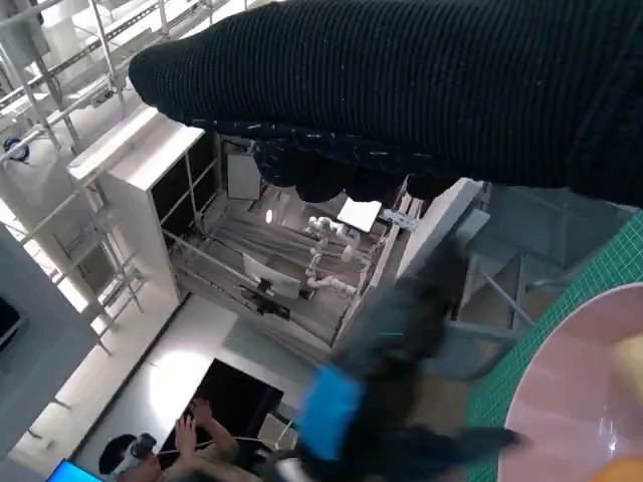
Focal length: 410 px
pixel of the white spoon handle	Can't see any white spoon handle
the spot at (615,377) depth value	29.3 cm
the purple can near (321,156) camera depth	Not found
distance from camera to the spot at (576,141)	6.1 cm
